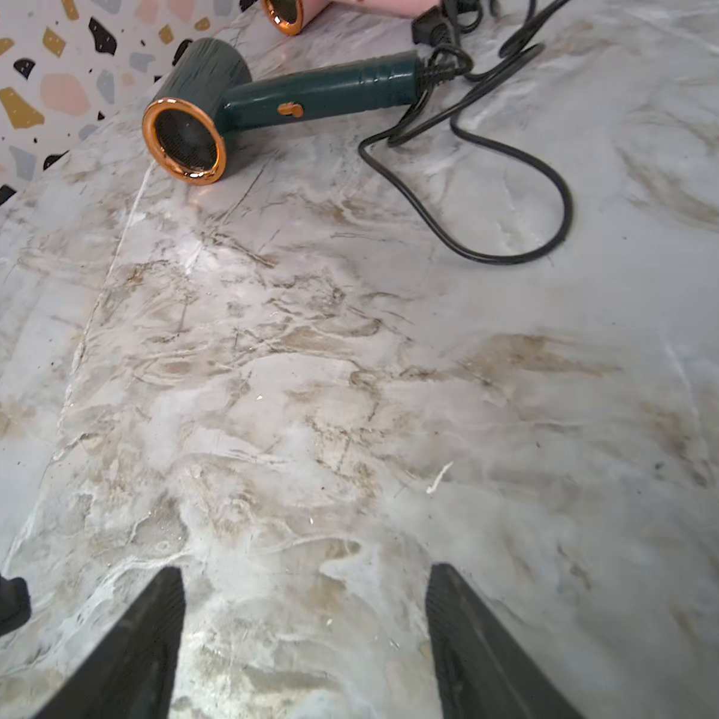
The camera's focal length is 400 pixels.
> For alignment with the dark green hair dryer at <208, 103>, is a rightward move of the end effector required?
No.
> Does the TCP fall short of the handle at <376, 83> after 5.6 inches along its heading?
Yes.
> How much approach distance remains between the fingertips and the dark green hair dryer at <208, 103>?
Estimated 12.8 inches.
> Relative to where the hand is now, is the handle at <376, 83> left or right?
I'd say right.
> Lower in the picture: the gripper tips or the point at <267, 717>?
The point at <267, 717> is lower in the picture.
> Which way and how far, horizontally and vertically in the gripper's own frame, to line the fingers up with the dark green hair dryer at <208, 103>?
Move the gripper 3.3 inches to the left and 4.5 inches up.
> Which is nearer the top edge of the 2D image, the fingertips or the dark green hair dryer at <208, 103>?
The dark green hair dryer at <208, 103> is nearer the top of the 2D image than the fingertips.
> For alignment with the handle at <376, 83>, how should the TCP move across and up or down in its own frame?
To line the gripper up with the handle at <376, 83> in its own frame, it should move 2.0 inches to the right and 4.9 inches up.
